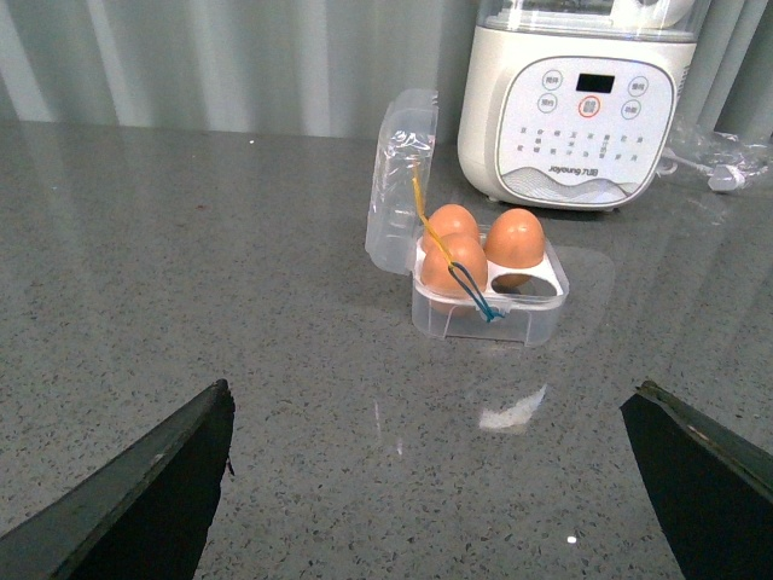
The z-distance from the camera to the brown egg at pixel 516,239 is 12.9 inches.
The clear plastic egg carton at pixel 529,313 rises 5.5 inches from the table.
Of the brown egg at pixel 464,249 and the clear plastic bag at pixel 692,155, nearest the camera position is the brown egg.
